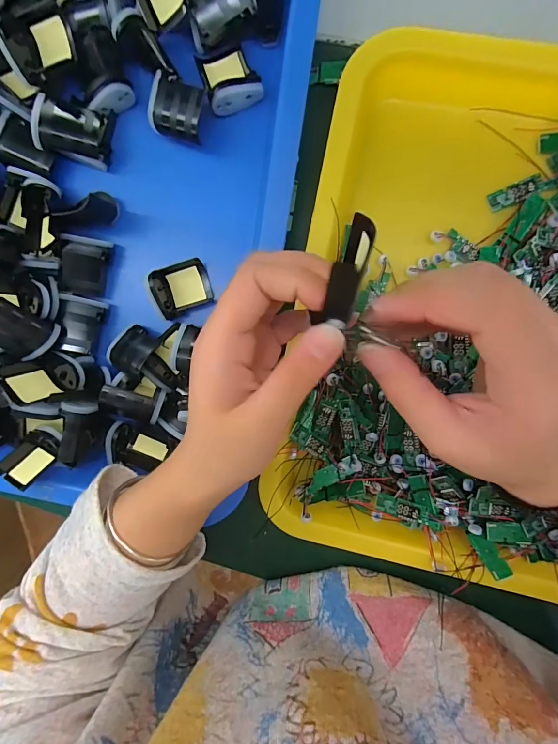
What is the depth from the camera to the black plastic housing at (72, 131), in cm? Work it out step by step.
Edges: (30, 119), (111, 145)
Actual size across the line of sight ≈ 6.0 cm
Apparent size = √((111 - 30)² + (145 - 119)²) = 85 px
Focal length ≈ 360 px
Depth = focal length × actual size / apparent size = 360 × 6.0 / 85 = 25.4 cm
